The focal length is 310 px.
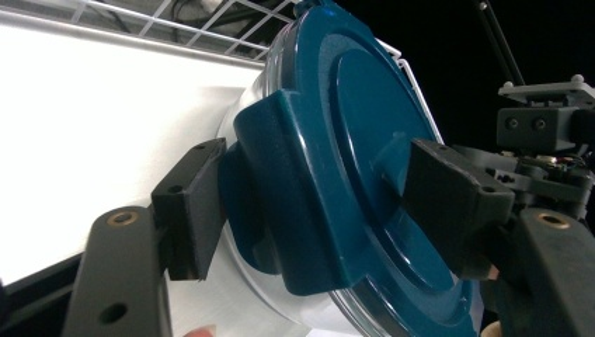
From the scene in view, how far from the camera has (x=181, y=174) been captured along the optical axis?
0.088 meters

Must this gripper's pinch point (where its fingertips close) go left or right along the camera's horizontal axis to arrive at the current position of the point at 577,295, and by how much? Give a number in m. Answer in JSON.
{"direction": "right", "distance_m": 0.045}

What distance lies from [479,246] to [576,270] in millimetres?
26

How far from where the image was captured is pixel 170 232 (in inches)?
3.18

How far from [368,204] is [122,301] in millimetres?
98

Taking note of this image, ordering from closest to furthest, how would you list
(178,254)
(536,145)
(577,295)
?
1. (577,295)
2. (178,254)
3. (536,145)

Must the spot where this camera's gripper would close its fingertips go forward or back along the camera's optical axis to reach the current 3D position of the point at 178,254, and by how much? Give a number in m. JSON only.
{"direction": "back", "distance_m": 0.025}

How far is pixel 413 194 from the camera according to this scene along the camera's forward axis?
0.403ft

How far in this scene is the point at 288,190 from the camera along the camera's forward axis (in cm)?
9.7

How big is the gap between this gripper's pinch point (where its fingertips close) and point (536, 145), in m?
0.200

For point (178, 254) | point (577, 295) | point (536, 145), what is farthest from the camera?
point (536, 145)

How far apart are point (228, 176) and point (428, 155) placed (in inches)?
2.90

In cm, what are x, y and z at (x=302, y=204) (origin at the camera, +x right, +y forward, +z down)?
(0.1, 9.6, 1.1)

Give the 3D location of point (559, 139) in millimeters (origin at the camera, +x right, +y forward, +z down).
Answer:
(178, 206, -20)

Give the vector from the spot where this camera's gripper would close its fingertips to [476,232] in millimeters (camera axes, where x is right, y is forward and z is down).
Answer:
(45, -24, 22)

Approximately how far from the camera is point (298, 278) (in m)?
0.099

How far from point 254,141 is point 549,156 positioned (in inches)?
8.80

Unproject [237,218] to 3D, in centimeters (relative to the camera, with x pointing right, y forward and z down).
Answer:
(-2.4, 12.2, 2.0)

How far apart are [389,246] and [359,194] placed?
27 millimetres

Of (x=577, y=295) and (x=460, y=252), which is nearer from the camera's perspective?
(x=577, y=295)

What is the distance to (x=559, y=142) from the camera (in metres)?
0.206

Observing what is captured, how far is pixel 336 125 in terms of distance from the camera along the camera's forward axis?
140 millimetres

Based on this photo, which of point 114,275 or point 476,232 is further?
point 476,232

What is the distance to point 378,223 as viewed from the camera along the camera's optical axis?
0.425 feet

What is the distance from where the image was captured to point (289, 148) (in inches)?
3.76
